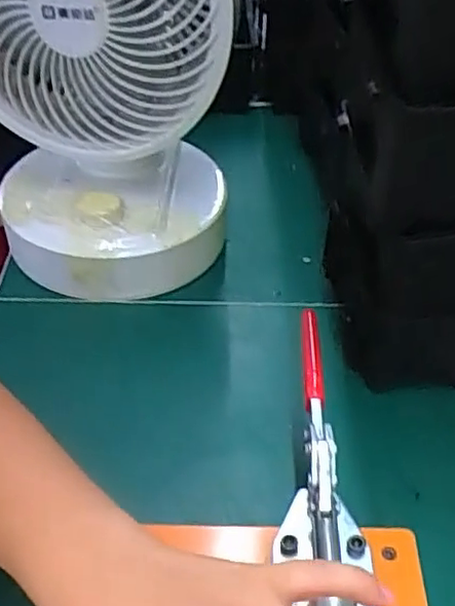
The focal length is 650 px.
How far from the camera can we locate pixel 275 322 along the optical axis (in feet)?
1.807

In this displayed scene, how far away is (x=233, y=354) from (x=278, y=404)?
2.42 inches

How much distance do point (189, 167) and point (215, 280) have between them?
113mm

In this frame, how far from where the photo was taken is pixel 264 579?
250 millimetres

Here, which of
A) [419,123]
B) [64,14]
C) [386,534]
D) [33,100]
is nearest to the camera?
[386,534]

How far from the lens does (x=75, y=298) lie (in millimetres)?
576

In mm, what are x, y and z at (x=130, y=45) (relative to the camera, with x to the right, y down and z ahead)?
(-71, -182, 518)

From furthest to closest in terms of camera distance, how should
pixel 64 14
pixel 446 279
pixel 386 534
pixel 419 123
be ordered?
1. pixel 64 14
2. pixel 446 279
3. pixel 419 123
4. pixel 386 534

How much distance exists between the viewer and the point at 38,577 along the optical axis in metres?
0.260

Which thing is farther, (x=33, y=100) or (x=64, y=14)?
(x=33, y=100)

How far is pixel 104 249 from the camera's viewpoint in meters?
0.551

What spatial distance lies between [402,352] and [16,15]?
0.362m

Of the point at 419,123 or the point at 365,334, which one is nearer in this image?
the point at 419,123

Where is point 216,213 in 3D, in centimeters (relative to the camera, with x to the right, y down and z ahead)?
(-1.0, -7.3, 59.3)

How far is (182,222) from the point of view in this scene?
1.925ft

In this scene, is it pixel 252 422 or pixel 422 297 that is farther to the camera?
pixel 252 422

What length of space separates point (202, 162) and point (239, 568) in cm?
44.9

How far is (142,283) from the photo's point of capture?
1.875ft

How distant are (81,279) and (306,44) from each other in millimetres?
333

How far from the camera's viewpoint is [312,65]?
0.679m

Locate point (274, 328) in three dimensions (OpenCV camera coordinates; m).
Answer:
(0.039, 0.024, 0.544)

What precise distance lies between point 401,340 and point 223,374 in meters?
0.141

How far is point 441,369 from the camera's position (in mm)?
491
